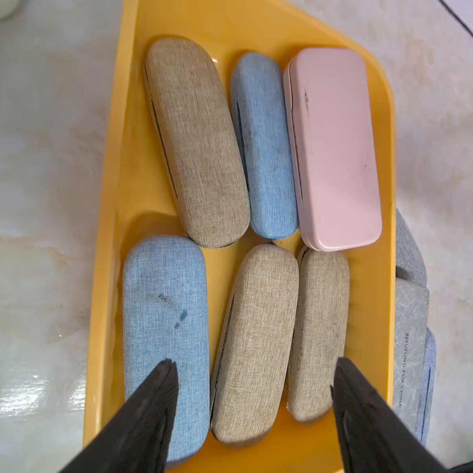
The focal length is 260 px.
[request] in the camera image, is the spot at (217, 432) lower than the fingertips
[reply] yes
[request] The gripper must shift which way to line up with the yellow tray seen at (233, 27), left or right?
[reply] left
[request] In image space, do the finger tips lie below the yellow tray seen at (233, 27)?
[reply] yes
